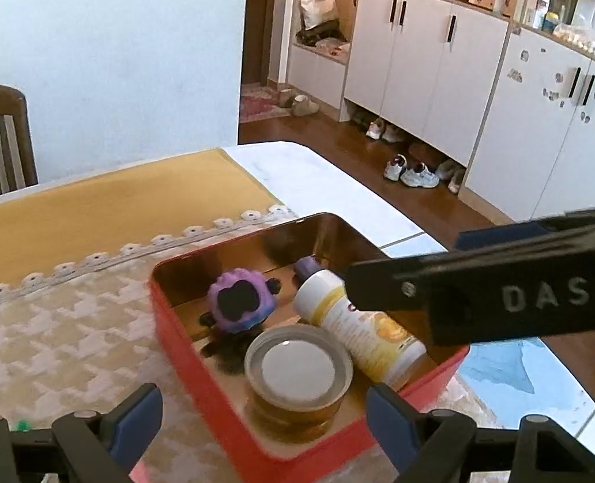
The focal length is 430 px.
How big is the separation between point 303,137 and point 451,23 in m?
1.09

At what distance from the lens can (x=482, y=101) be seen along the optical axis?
186.9 cm

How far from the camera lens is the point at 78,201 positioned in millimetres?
469

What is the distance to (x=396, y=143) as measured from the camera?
2549 millimetres

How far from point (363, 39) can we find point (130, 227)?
2.33m

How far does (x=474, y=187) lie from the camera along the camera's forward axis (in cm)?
205.8

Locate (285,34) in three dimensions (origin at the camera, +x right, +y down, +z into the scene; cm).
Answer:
(-6.6, -149.0, 284.4)

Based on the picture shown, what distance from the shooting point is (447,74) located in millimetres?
1978

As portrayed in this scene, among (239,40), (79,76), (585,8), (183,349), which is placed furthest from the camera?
(585,8)

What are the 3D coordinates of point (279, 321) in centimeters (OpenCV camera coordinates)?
(-1.5, 6.9, 36.7)

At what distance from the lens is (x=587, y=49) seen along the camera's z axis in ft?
4.56

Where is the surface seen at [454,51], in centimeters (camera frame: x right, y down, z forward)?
(78.1, -95.0, 189.3)

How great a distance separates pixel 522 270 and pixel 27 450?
0.12m

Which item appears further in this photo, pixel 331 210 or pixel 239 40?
pixel 239 40

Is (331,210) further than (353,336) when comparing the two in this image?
Yes

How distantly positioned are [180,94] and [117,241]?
0.94 meters

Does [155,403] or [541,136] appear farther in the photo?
[541,136]

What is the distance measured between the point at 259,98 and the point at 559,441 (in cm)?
305.8

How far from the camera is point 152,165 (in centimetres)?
55.2

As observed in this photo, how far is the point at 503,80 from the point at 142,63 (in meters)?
1.54

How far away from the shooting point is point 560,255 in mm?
87

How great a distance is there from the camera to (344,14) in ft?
9.02

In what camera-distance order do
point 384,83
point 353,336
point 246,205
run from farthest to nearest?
point 384,83
point 246,205
point 353,336
